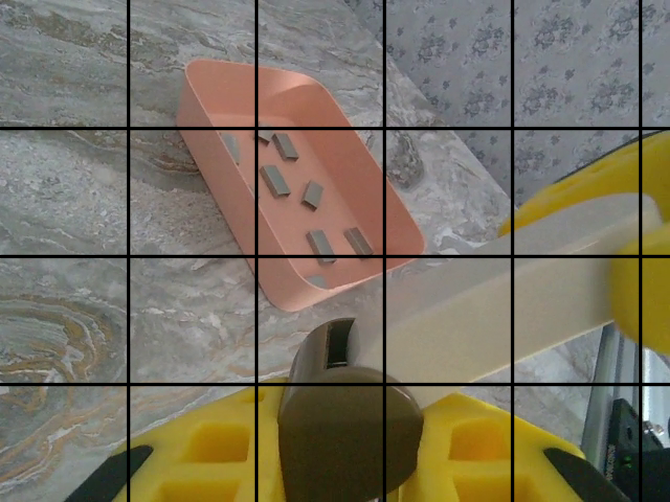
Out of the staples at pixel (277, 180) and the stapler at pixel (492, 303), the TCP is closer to the stapler.
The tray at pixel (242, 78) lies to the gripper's left.
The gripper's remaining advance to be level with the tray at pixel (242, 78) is 26 cm.
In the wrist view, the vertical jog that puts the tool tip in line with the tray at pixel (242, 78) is 6 cm up.
